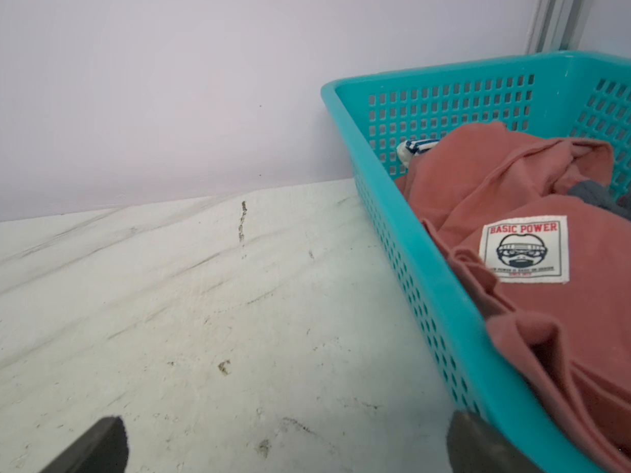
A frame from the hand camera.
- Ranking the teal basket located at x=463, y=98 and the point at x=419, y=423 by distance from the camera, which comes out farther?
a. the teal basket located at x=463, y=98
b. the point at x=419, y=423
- a. the teal basket located at x=463, y=98
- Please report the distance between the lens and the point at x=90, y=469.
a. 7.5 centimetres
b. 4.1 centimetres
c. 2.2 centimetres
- a. 7.5 centimetres
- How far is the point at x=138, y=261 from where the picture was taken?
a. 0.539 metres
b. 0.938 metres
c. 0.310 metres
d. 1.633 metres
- c. 0.310 metres
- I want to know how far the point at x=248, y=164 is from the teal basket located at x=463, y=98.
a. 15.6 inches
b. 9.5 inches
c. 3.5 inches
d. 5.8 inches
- b. 9.5 inches
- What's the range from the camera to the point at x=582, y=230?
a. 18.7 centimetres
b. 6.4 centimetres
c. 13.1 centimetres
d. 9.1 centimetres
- a. 18.7 centimetres
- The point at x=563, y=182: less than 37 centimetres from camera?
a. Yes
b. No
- a. Yes
